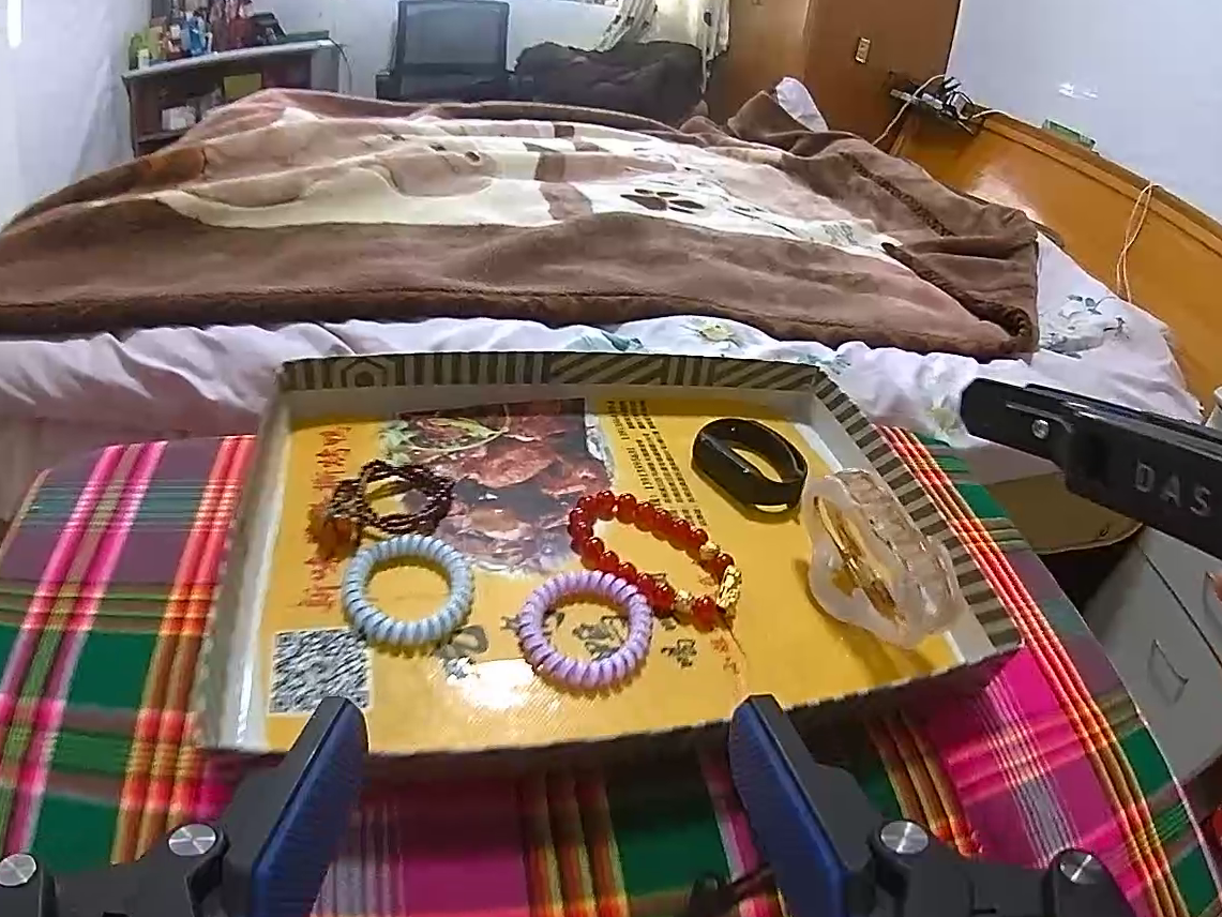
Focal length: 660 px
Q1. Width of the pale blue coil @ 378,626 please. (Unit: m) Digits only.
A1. 0.054

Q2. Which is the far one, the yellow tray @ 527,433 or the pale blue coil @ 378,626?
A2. yellow tray

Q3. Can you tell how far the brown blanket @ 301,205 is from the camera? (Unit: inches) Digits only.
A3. 28.2

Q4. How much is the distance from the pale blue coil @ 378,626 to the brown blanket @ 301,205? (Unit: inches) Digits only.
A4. 27.4

